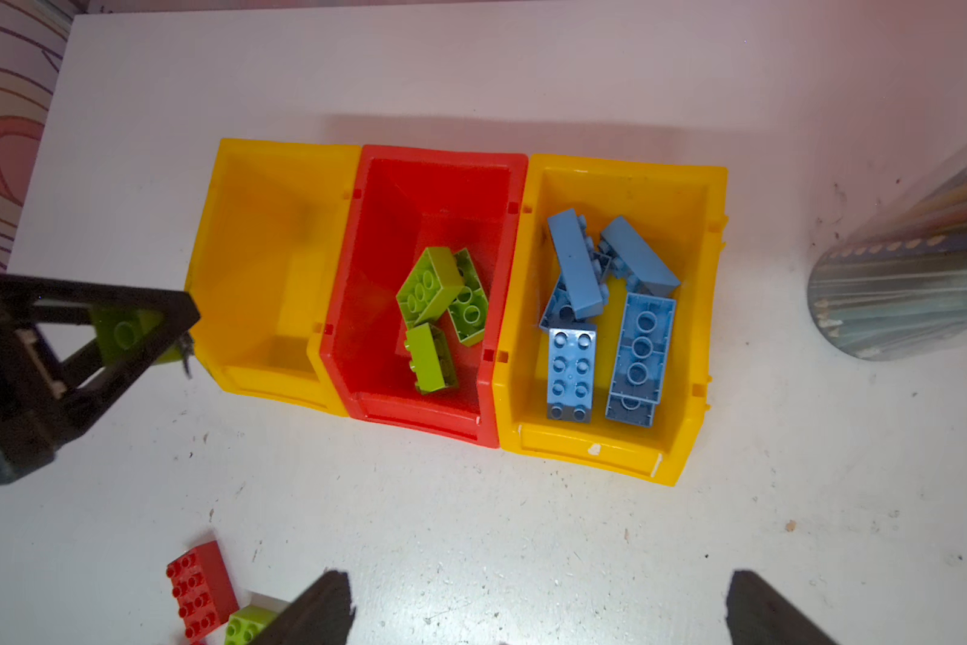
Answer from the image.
<question>If this image were projected onto a thin screen and watched from in front of the screen, would the studs-up red brick at <203, 592> appear to the right or left of the lime green brick at <433, 283>?</question>
<answer>left</answer>
<question>Which direction should a lid resting on the studs-up red brick at <203, 592> be shifted in the image to cover the lime green brick at <433, 283> instead, left or right?</question>
<answer>right</answer>
